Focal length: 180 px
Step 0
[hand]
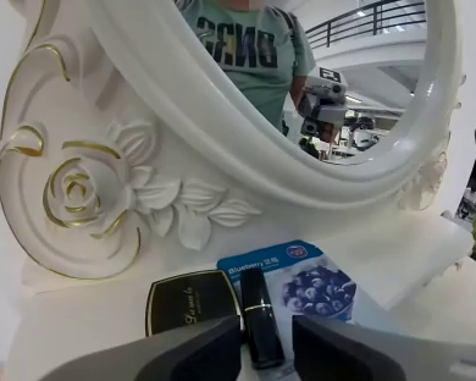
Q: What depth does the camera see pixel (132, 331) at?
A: about 0.109 m
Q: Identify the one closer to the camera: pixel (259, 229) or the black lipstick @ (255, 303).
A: the black lipstick @ (255, 303)
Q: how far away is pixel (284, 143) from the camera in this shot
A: about 0.145 m
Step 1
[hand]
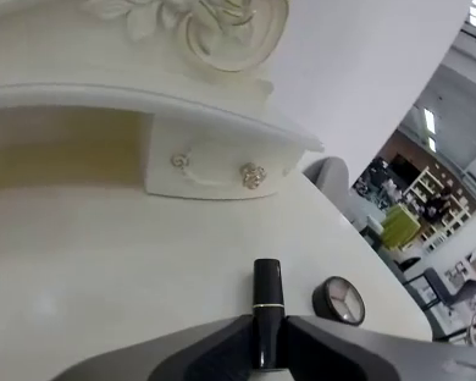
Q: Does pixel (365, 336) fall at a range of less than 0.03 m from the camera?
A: no
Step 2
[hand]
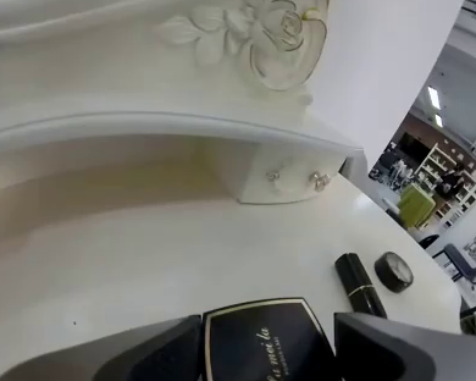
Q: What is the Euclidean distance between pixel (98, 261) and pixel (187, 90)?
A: about 0.185 m
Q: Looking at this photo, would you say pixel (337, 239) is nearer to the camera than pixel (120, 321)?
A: no
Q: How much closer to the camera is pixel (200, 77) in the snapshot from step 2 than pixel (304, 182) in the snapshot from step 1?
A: 0.130 m
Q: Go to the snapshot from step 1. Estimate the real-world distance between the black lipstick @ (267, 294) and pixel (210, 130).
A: about 0.120 m
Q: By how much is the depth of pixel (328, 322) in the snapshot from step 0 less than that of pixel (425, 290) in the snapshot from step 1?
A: 1.296 m
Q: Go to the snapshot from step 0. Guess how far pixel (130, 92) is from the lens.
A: about 0.108 m
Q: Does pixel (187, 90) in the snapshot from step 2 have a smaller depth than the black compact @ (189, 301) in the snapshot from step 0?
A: no
